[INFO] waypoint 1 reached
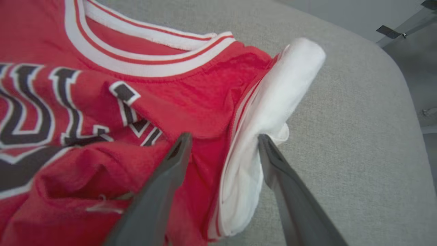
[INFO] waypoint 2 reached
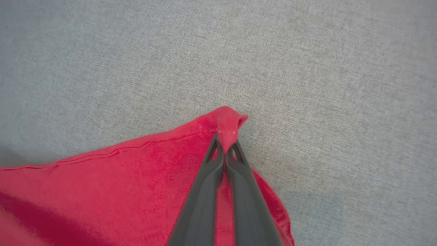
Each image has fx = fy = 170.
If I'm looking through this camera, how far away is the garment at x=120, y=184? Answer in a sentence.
The garment at x=120, y=184 is at a depth of 14.3 centimetres.
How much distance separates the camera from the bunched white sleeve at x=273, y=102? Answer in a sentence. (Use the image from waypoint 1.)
Along the camera's viewing axis, the bunched white sleeve at x=273, y=102 is 11.6 centimetres out.
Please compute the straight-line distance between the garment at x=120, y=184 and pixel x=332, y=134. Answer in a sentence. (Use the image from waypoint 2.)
Taking depth into account, the garment at x=120, y=184 and pixel x=332, y=134 are 18.1 centimetres apart.
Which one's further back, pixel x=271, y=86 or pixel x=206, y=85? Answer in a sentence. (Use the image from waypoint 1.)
Of the two, pixel x=271, y=86 and pixel x=206, y=85, the farther is pixel x=206, y=85.
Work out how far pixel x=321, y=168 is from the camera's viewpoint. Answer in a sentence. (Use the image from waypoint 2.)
The picture puts pixel x=321, y=168 at a depth of 13.0 centimetres.
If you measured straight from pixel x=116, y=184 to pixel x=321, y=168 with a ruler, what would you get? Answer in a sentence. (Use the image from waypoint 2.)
The estimated distance from pixel x=321, y=168 to pixel x=116, y=184 is 17.1 centimetres.
